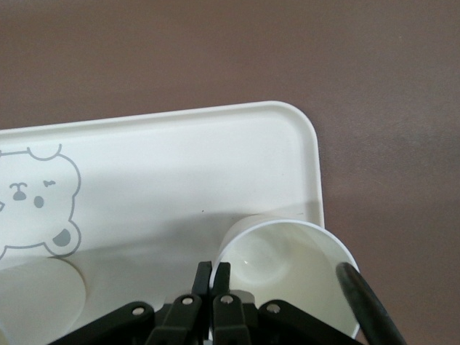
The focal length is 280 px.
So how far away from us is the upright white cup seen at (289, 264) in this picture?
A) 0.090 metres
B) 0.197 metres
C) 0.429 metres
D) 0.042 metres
B
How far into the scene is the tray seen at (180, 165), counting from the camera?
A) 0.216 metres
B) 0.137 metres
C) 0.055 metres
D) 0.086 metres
A
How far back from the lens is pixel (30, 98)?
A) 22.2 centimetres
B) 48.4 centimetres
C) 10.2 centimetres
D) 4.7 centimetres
A
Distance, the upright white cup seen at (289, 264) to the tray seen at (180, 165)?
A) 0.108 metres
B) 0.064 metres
A
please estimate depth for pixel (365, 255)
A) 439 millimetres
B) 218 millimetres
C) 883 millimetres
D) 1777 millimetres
B
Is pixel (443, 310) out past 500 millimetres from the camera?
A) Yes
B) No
B
